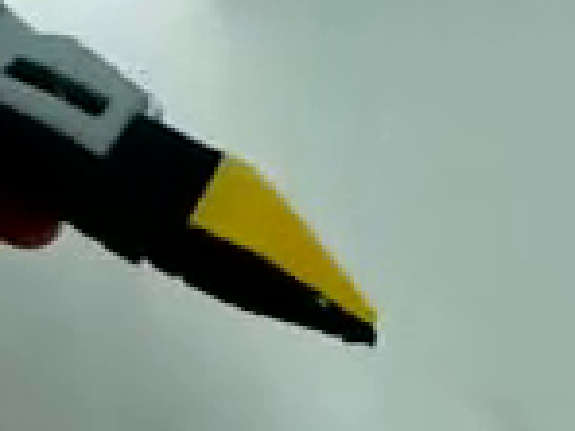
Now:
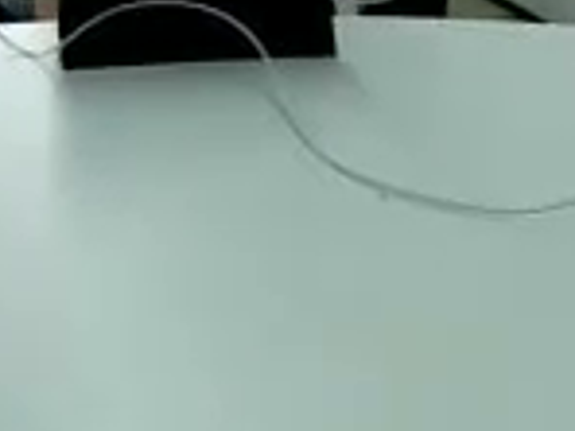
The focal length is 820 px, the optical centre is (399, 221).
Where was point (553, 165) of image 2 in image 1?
out of view
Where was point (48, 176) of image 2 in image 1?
out of view
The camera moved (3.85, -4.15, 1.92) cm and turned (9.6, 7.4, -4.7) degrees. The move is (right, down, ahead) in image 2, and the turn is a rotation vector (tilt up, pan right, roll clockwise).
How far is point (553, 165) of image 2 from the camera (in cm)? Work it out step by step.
Match in image 1: out of view, so can't triangulate
Estimated depth ≈ 55.3 cm
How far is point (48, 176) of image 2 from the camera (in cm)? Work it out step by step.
Match in image 1: out of view, so can't triangulate
Estimated depth ≈ 44.1 cm
